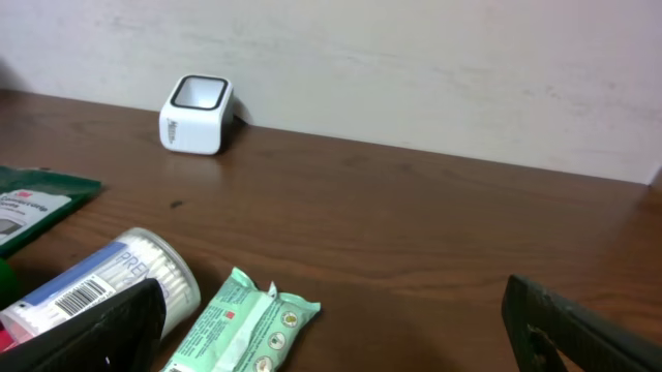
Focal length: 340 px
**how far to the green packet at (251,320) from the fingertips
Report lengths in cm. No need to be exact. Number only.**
17

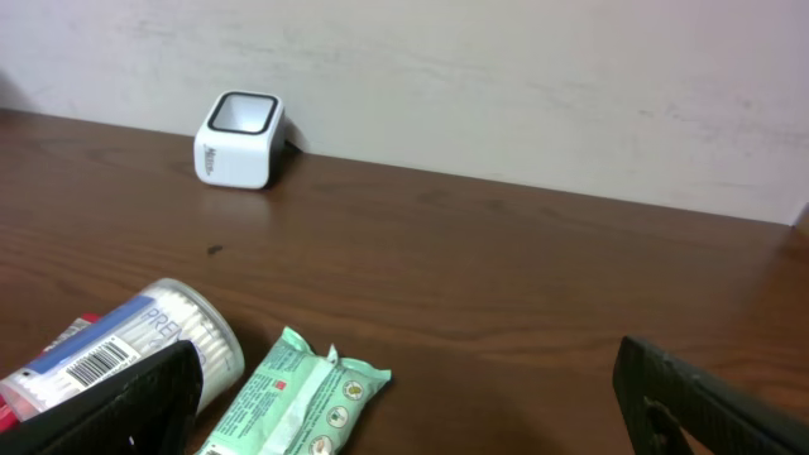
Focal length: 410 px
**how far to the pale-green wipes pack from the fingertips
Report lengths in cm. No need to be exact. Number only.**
17

